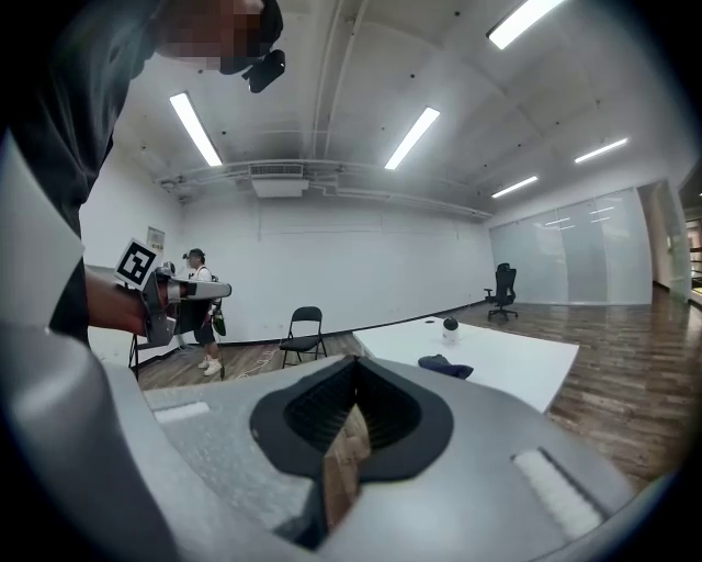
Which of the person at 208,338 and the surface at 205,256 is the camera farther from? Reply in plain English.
Checking the person at 208,338 against the surface at 205,256, the farther from the camera turns out to be the surface at 205,256.

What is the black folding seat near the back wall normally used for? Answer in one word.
Sitting

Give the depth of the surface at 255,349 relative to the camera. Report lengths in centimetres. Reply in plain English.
The surface at 255,349 lies at roughly 235 cm from the camera.

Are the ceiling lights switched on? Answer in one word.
Yes

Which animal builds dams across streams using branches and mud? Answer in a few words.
The beaver

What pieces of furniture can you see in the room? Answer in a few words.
A white table, a folding chair and an office chair

